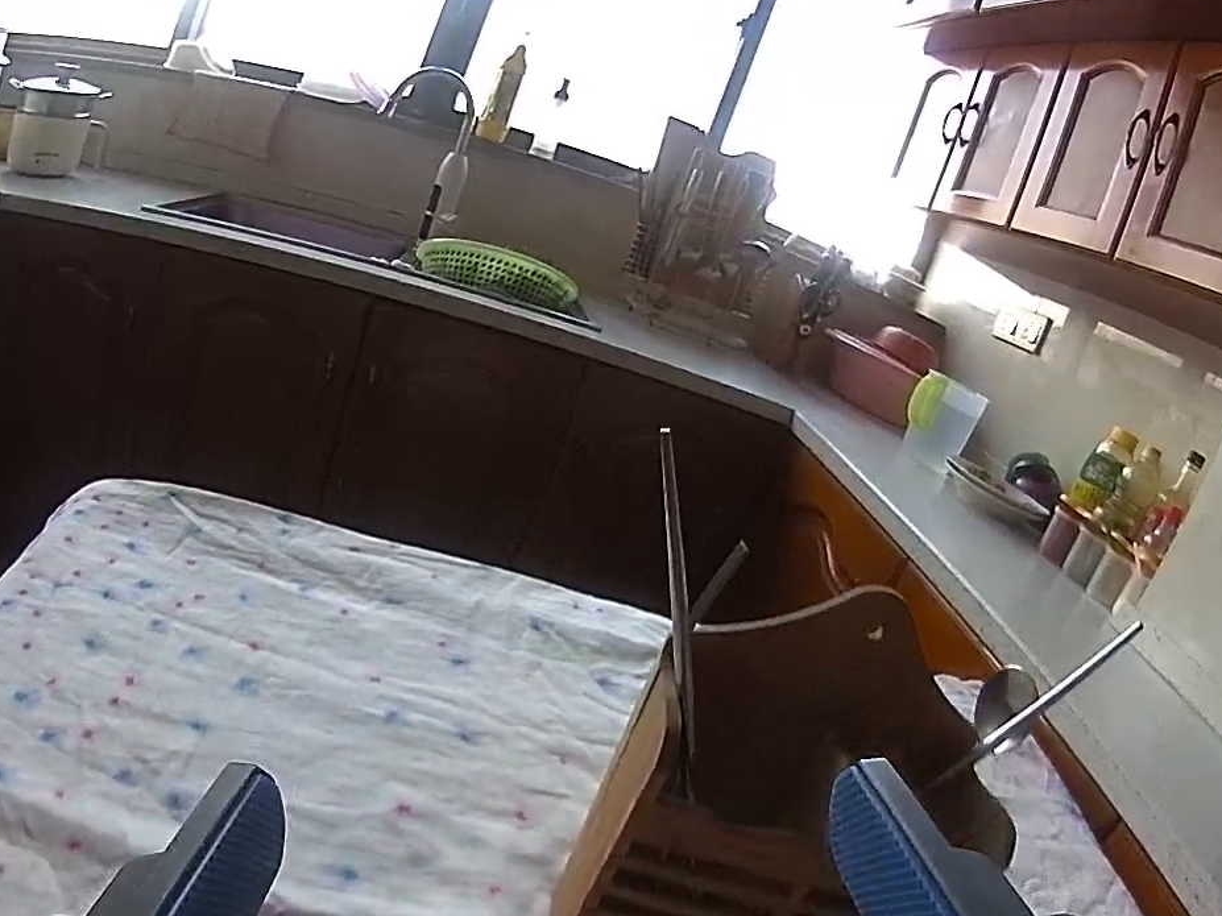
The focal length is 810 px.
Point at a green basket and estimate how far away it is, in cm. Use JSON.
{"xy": [481, 266], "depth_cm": 128.7}
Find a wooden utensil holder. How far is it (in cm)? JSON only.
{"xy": [709, 903], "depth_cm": 26.8}
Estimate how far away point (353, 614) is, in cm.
47.9
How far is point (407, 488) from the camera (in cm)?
133.0
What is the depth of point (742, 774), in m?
0.283
